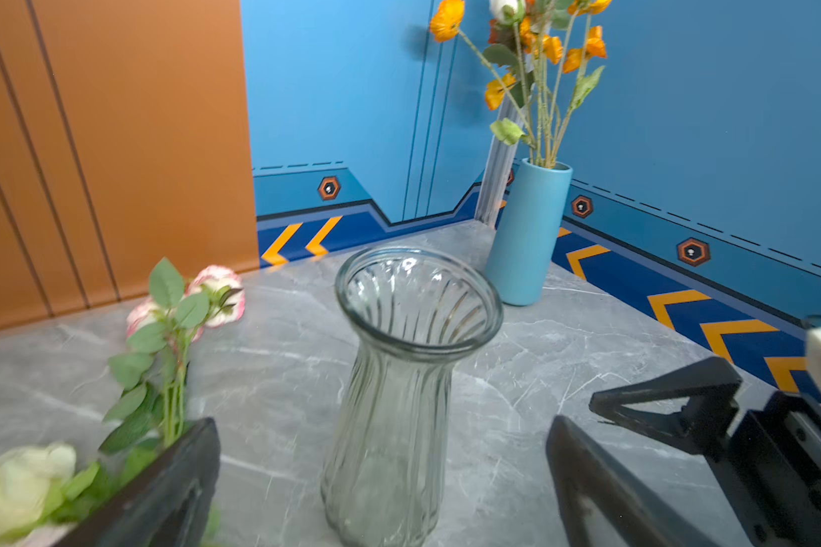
Q1. For someone being photographed and looking back at this camera, is the leaf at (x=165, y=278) on their right or left? Return JSON.
A1. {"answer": "right"}

Q2. If the pink bloom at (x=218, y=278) must leave the photo by the nearest side, which way does it travel, left or right? Return JSON.
A2. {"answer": "left"}

Q3. Should a hand pushing the pink bloom toward the gripper rest on its left side, camera's view? Return JSON.
A3. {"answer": "yes"}

Q4. To tap the leaf on the edge farthest from the gripper, which edge should the gripper aim for, left or right as seen by the camera? Return JSON.
A4. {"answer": "left"}

